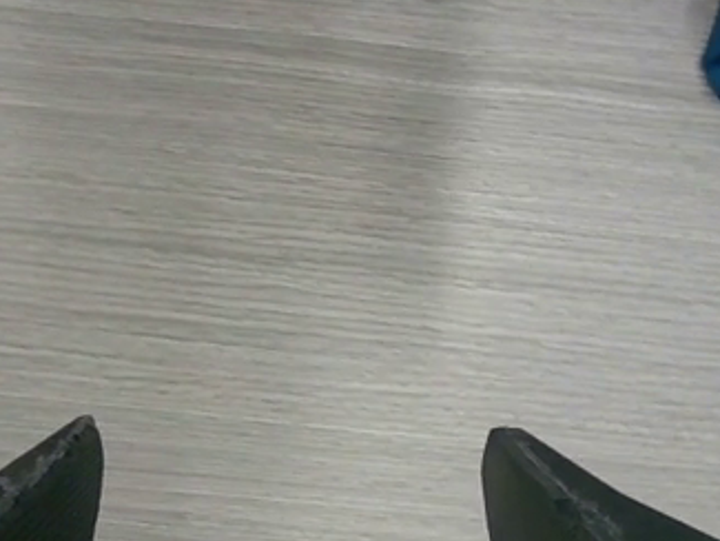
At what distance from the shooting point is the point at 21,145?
0.277 metres

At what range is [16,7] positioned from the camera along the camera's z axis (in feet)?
0.882

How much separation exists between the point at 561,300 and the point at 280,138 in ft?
0.349

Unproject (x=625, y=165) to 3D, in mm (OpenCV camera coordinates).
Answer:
(84, -33, 283)

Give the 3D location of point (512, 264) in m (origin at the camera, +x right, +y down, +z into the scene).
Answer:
(0.050, -0.001, 0.289)

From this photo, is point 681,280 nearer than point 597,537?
No

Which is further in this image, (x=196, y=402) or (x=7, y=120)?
(x=196, y=402)

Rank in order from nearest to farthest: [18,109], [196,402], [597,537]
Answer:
[597,537], [18,109], [196,402]

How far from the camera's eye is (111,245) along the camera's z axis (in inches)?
11.21

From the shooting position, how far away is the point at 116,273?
0.941ft

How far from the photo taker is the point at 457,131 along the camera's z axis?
28.0 centimetres

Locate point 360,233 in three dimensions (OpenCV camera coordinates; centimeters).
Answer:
(0.0, -1.1, 28.6)

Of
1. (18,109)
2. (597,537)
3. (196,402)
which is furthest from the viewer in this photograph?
(196,402)

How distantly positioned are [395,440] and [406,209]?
0.080 metres

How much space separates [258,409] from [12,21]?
0.482 ft

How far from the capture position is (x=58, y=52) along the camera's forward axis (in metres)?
0.272

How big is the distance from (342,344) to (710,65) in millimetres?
144

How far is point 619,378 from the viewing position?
29.8 centimetres

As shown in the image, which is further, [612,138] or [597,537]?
[612,138]

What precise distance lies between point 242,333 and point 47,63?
4.16 inches

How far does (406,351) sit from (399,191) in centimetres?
5.4

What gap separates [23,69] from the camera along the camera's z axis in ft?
0.895

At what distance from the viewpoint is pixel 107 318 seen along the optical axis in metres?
0.290
